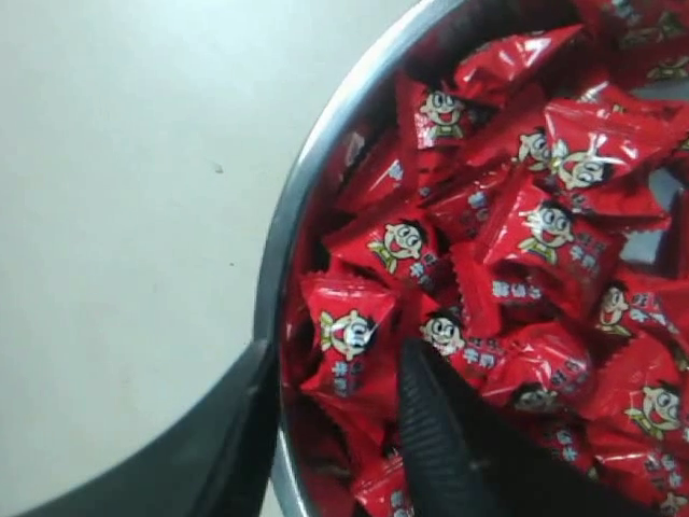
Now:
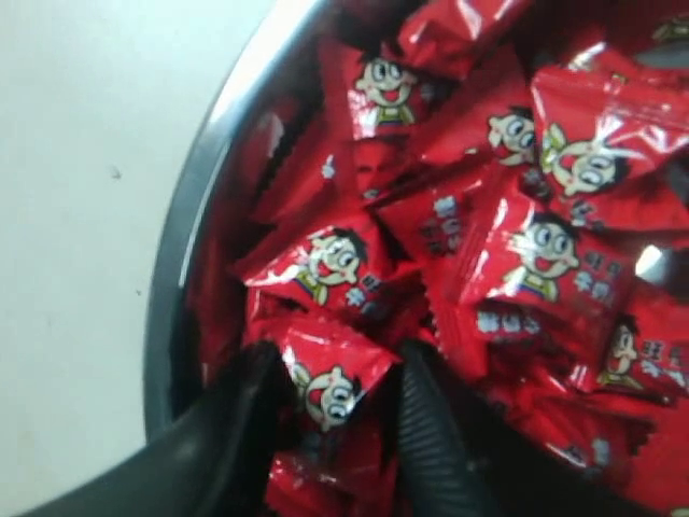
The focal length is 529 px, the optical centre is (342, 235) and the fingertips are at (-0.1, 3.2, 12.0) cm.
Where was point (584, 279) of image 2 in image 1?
[577, 251]
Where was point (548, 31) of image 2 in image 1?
[566, 73]
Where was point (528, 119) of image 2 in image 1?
[546, 136]
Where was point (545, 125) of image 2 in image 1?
[553, 140]
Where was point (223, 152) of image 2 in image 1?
[322, 154]
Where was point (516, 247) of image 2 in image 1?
[528, 223]
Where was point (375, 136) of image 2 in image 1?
[433, 146]
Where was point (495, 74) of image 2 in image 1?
[526, 104]
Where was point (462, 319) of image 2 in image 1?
[484, 275]
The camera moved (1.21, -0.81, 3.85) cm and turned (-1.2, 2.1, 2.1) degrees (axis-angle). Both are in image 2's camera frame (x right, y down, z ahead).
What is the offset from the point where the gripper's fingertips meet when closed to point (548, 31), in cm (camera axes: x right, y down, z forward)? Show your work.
In image 1: (566, 73)
Lens distortion: small
Without the rotation = (566, 73) rotated by (1.2, -2.1, -2.1) degrees = (539, 56)
Parallax in y = 56 - 31 = 25 px
Pixels from centre = 56 - 235 = -179 px
Depth = (focal length * move down - pixels from centre * move ahead) / parallax = (529 * (-0.81) - (-179) * 3.85) / 25 = (-428.49 - (-689.15)) / 25 = 260.66 / 25 = 10.4 cm
Right of the camera = (x - centre x) * depth / focal length = (548 - 342) * 10.4 / 529 = 4.0 cm
Down from the camera = (y - centre y) * depth / focal length = (31 - 235) * 10.4 / 529 = -4.0 cm
From the fingertips = (right, down, depth) - fingertips = (4.0, -4.0, 10.4) - (-0.1, 3.2, 12.0) = (4.1, -7.2, -1.6) cm
Between the fingers? no
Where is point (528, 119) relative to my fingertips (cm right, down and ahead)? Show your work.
In image 1: (546, 136)
Lens distortion: small
Without the rotation = (546, 136) rotated by (1.2, -2.1, -2.1) degrees = (521, 119)
Parallax in x = 521 - 528 = -7 px, too small to triangulate
Estimated depth: about 10.6 cm
Right of the camera = (x - centre x) * depth / focal length = (528 - 342) * 10.6 / 529 = 3.7 cm
Down from the camera = (y - centre y) * depth / focal length = (119 - 235) * 10.6 / 529 = -2.3 cm
From the fingertips = (right, down, depth) - fingertips = (3.7, -2.3, 10.6) - (-0.1, 3.2, 12.0) = (3.8, -5.5, -1.4) cm
Between the fingers? no
